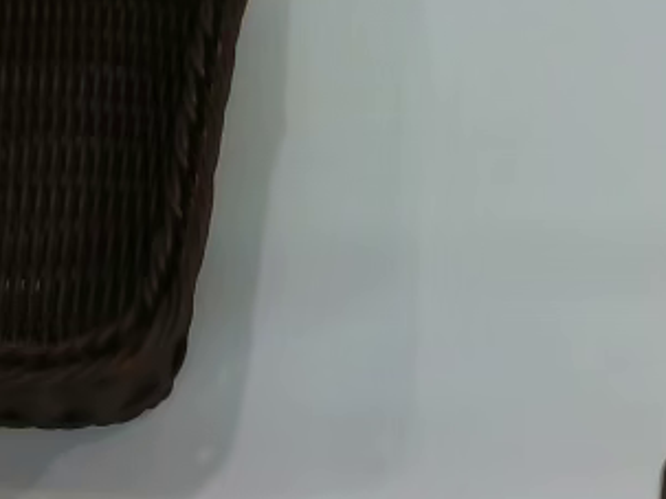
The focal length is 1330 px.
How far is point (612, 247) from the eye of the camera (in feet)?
1.822

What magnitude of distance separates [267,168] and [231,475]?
0.140 meters

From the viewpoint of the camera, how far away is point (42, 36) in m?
0.618

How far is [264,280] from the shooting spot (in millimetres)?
550

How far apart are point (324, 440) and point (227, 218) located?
109mm

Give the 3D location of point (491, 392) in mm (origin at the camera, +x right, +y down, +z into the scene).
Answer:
(62, 56, 523)

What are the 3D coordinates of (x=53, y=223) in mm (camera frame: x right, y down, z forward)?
(-117, -11, 563)

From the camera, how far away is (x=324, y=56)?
61.2 centimetres

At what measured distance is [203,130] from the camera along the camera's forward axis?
475 millimetres

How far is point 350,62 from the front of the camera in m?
0.609

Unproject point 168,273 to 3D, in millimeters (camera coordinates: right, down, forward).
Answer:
(-54, 8, 438)

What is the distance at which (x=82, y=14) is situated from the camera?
624mm

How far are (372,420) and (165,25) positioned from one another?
0.220m

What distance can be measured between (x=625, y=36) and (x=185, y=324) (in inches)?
10.29

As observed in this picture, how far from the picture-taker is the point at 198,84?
0.486m

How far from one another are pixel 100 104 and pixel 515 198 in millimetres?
189

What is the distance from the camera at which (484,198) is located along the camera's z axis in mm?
569

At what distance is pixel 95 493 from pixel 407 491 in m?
0.116
